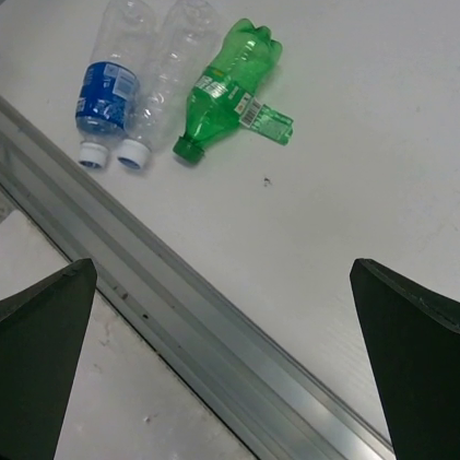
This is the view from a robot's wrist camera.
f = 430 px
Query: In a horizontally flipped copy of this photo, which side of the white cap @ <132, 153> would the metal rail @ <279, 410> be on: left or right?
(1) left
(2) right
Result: (1) left
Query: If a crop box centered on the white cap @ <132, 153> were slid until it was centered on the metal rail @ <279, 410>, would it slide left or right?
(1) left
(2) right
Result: (2) right
